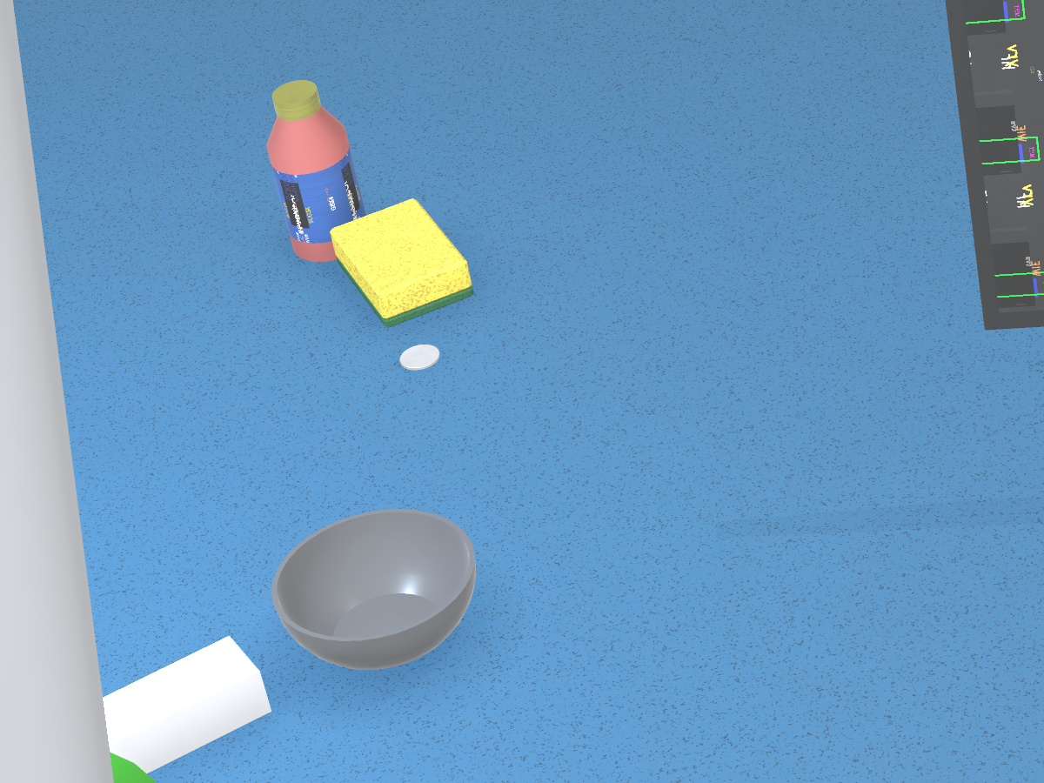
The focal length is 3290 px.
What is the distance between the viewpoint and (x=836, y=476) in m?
1.910

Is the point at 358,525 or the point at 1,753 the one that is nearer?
the point at 1,753

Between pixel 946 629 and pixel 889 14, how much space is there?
2.231 ft

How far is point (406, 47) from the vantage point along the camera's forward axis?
95.33 inches

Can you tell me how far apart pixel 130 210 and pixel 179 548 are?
15.96 inches

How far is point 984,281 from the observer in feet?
5.816

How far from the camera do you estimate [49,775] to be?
144.4cm

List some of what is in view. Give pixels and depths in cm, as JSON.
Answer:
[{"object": "coin", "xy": [419, 357], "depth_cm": 208.4}, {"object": "block", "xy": [184, 706], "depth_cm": 179.5}]

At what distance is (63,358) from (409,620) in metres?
0.408

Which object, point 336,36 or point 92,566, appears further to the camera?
point 336,36

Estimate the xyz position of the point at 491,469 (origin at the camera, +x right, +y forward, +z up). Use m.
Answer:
(-0.019, 1.976, -0.047)

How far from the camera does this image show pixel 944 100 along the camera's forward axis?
2.226 metres

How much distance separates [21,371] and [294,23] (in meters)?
1.198

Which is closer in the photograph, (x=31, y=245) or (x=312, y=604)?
(x=31, y=245)

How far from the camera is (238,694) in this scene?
1.809m

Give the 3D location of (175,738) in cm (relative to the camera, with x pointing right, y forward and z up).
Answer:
(-19.0, 180.0, -19.0)

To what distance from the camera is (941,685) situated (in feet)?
5.729

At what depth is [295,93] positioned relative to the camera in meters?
2.153
